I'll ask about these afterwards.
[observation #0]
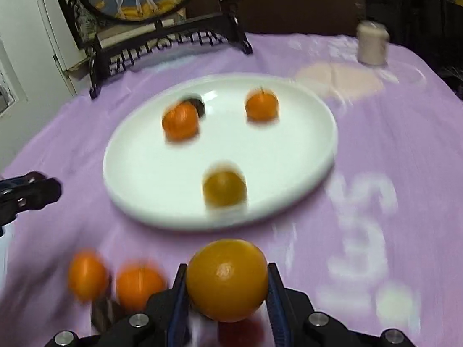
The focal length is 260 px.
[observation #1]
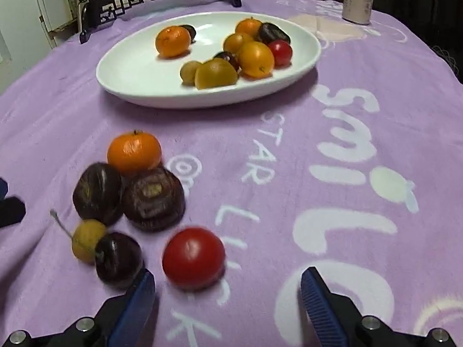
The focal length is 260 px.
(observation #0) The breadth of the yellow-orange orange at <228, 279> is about 3.4cm.
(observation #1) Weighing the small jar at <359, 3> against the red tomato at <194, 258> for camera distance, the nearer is the red tomato.
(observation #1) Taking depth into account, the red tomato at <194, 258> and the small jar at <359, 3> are 57.4cm apart.
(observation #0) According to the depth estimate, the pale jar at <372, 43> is 37.0cm from the camera.
